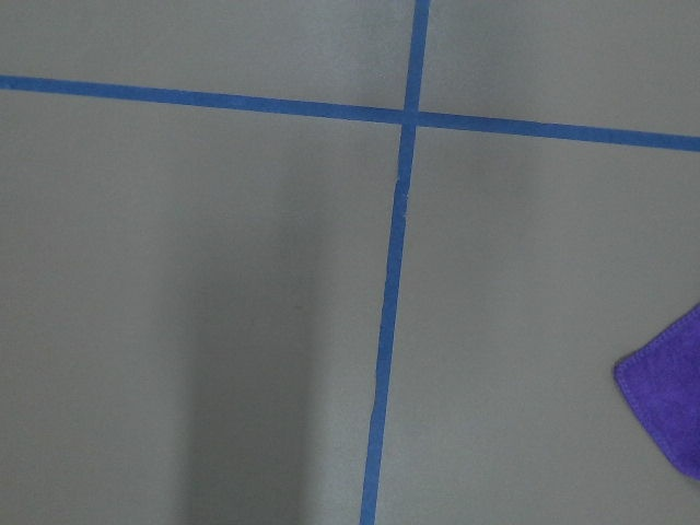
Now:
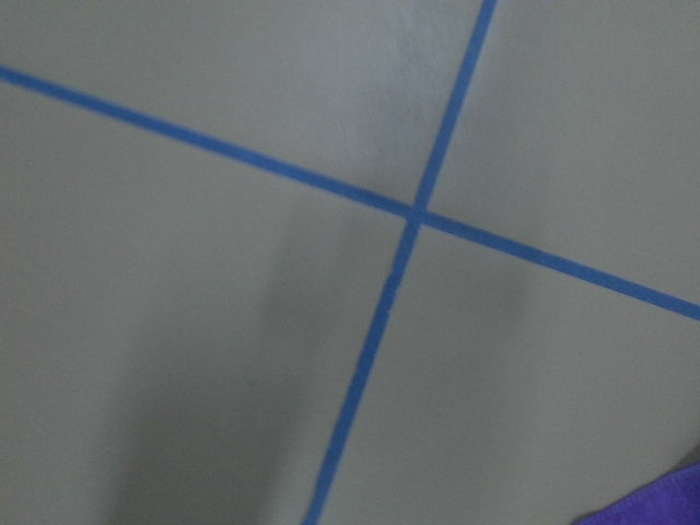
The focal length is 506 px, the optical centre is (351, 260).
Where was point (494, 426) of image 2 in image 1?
[524, 295]
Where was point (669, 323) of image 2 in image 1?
[679, 161]
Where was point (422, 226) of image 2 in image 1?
[418, 128]
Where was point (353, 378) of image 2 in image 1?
[386, 283]
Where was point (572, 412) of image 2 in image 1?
[596, 267]
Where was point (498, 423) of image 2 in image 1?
[527, 293]
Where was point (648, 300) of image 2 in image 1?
[653, 144]
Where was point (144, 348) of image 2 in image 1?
[197, 298]
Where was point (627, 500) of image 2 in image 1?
[662, 335]
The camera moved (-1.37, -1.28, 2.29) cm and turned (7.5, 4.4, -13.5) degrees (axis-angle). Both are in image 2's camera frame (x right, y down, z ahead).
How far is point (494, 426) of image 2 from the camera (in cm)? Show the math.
In image 1: (524, 295)
Lens distortion: small
Corrected for the turn = (524, 295) rotated by (-7.5, -4.4, 13.5) degrees = (465, 396)
Shift in y = 396 - 426 = -30 px
Pixels from centre = 396 - 260 = 136 px
Depth = (focal length * move down - pixels from centre * move ahead) / shift = (506 * (-1.28) - 136 * 2.29) / (-30) = (-647.68 - 311.44) / (-30) = -959.12 / (-30) = 32.0 cm
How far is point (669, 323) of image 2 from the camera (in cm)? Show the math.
In image 1: (679, 161)
Lens distortion: small
Corrected for the turn = (679, 161) rotated by (-7.5, -4.4, 13.5) degrees = (630, 301)
Shift in x = 630 - 669 = -39 px
Pixels from centre = 630 - 351 = 279 px
Depth = (focal length * move right - pixels from centre * move ahead) / shift = (506 * (-1.37) - 279 * 2.29) / (-39) = (-693.22 - 638.91) / (-39) = -1332.13 / (-39) = 34.2 cm
